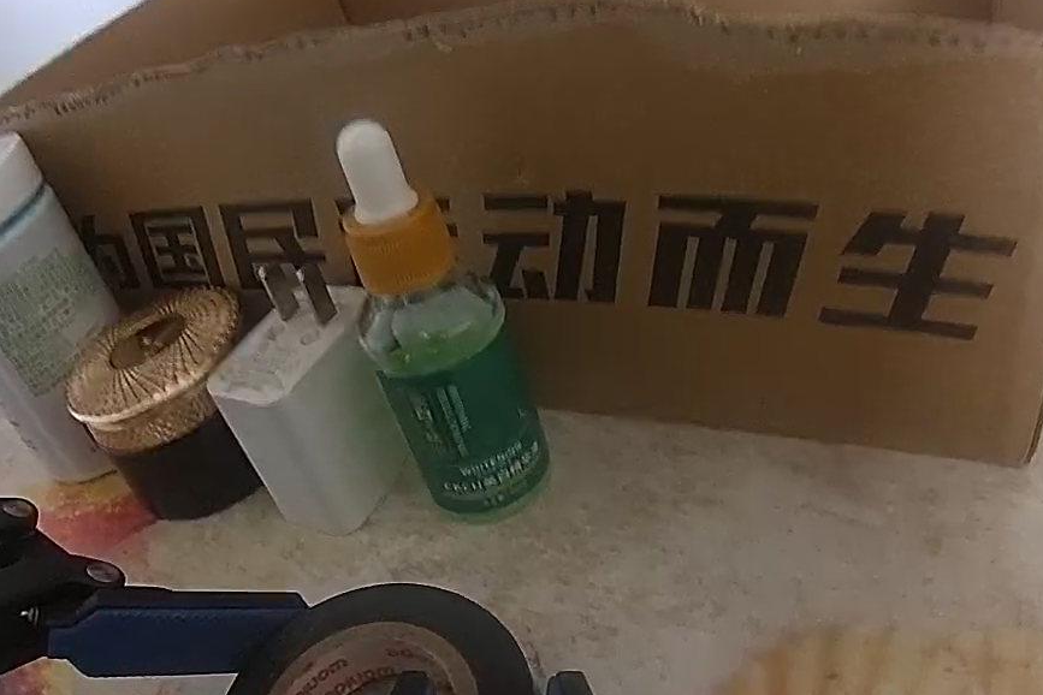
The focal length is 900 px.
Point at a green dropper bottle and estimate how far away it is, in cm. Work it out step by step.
Pixel: (434, 333)
Edge pixels: (365, 345), (493, 289)
Apparent span = √((493 − 365)² + (345 − 289)²) = 140 px
Actual span ≈ 2.9 cm
Distance from the camera = focal length × actual span ÷ apparent span = 900 × 2.9 ÷ 140 = 18.6 cm
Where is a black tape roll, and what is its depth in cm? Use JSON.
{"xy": [361, 637], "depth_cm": 16.0}
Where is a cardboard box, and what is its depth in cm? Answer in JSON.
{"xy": [754, 117], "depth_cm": 14.6}
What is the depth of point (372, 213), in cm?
16.7
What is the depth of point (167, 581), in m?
0.23
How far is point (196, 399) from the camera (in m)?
0.22
